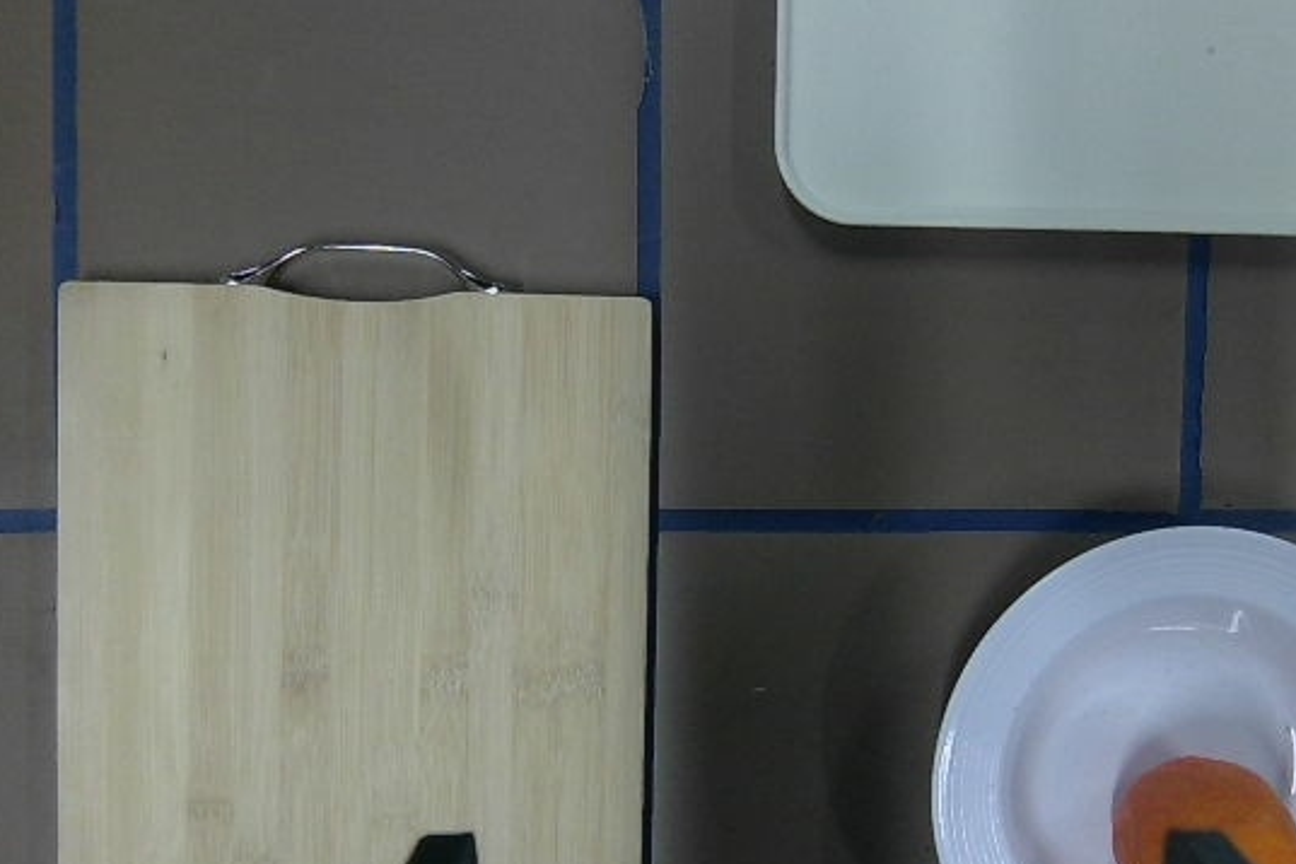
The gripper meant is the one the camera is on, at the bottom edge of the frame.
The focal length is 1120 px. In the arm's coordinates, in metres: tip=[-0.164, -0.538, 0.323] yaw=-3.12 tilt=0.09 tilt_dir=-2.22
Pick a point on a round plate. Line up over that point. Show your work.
Round plate: at (1217, 643)
Where the gripper would land: (712, 563)
Error right in the picture ~ 0.220 m
Error up in the picture ~ -0.037 m
Picture right, in the arm's axes = (cos(yaw), sin(yaw)) = (cos(-3.12), sin(-3.12)) = (-1.000, -0.022)
Picture up, in the arm's axes = (-sin(yaw), cos(yaw)) = (0.022, -1.000)
Move = error right * picture right + error up * picture up = 0.220 * (-1.000, -0.022) + (-0.037) * (0.022, -1.000) = (-0.221, 0.032) m
Goal = tip + move = (-0.164, -0.538) + (-0.221, 0.032) = (-0.385, -0.506) m
Distance to move = sqrt((-0.221)**2 + 0.032**2) = 0.223 m
Lined up before the move (within 0.02 m)? 0.223 >= 0.02, so no
